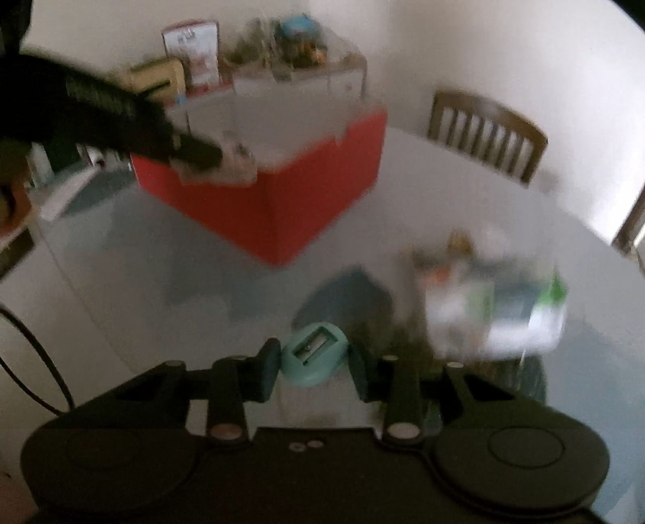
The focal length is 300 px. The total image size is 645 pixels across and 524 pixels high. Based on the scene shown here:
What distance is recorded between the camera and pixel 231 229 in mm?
285

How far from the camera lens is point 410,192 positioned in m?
0.389

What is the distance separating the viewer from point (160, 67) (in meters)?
0.503

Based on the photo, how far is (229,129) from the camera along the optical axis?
463 mm

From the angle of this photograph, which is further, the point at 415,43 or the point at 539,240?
the point at 415,43

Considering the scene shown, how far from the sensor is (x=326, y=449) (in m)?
0.052

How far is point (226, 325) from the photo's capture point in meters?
0.242

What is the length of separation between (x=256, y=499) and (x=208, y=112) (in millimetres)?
496

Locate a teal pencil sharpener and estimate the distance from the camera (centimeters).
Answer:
(313, 355), 12.4 centimeters

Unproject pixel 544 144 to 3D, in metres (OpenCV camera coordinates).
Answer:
(0.781, -0.450, 0.736)

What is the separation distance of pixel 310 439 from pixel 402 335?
19.5 centimetres

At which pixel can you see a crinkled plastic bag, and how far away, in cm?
(495,314), 16.7 cm

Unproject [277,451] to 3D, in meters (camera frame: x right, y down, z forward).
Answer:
(-0.008, 0.034, 0.051)

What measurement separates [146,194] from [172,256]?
0.485ft

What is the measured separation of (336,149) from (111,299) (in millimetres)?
263

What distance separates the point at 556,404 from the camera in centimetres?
19.2

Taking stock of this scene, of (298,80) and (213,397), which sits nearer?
(213,397)

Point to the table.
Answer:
(134,290)

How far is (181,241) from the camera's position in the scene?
12.01 inches

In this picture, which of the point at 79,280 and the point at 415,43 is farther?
the point at 415,43
